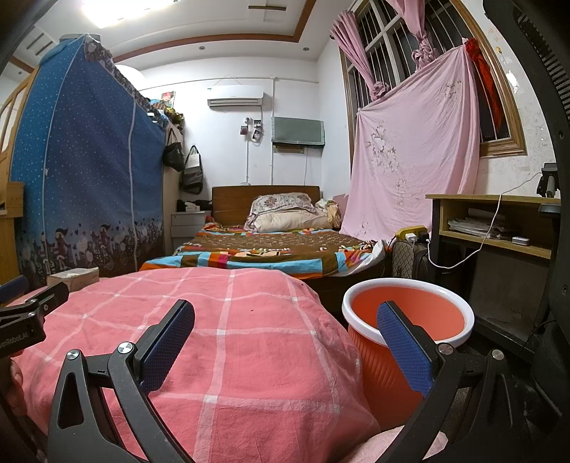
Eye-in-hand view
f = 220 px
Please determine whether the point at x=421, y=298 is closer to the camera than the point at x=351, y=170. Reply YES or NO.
YES.
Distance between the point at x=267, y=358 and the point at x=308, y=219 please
Approx. 86.9 inches.
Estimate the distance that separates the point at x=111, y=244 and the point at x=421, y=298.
Approx. 57.3 inches.
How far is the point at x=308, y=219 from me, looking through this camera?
Approx. 92.5 inches.
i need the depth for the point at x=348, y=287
Approx. 37.0 inches.
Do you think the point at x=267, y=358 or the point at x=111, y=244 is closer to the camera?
The point at x=267, y=358.
